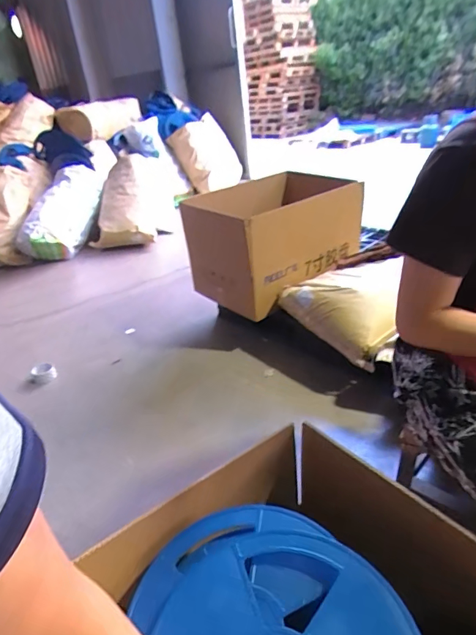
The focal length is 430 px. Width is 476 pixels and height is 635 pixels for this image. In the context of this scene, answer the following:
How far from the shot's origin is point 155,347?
1806 mm

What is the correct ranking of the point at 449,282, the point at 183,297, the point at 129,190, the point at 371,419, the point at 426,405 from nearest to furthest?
the point at 449,282, the point at 426,405, the point at 371,419, the point at 183,297, the point at 129,190

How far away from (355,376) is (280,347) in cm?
34.1

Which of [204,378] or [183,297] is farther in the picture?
[183,297]

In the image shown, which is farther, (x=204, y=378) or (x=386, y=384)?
(x=204, y=378)

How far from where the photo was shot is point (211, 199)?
161.4 cm

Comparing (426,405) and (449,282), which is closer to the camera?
(449,282)

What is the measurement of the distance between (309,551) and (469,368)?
1.489ft

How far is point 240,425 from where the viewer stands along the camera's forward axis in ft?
4.37

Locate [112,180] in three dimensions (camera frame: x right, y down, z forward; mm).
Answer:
(-777, -849, 2675)

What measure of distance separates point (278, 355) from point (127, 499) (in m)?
0.83

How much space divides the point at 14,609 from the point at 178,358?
4.800 feet

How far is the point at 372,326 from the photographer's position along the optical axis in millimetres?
1343

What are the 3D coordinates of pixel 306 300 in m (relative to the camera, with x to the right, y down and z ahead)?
(0.237, -0.060, 1.485)

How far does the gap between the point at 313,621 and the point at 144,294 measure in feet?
6.14

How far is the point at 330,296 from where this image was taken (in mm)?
1444

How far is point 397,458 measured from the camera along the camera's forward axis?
119.9 cm

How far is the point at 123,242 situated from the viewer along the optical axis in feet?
8.49

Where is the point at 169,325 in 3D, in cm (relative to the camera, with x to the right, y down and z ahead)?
(-32.2, 3.6, 203.1)

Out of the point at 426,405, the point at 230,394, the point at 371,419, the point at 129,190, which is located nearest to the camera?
the point at 426,405

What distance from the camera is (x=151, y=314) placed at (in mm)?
2075

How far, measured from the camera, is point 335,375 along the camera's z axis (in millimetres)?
1546

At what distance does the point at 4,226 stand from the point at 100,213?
55.7cm
